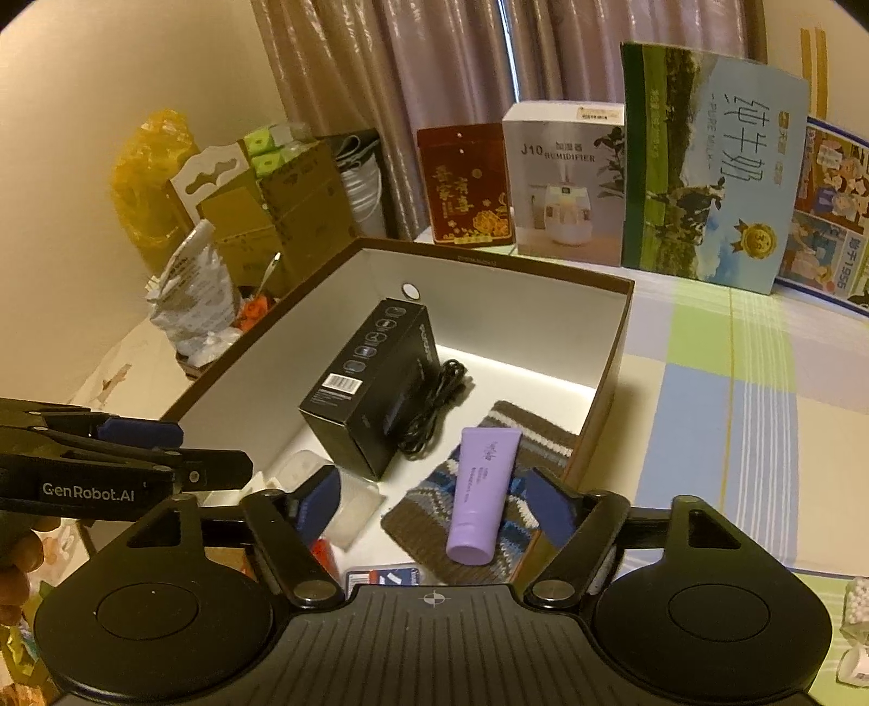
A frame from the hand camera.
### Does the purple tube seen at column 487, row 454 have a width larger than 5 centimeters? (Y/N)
N

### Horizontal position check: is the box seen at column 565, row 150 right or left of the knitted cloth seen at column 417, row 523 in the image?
Right

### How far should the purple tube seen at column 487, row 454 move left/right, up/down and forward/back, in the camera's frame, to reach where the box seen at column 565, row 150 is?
10.4 centimeters to the right, 29.5 centimeters up, 9.3 centimeters forward

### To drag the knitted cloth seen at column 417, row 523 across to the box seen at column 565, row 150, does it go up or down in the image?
Up

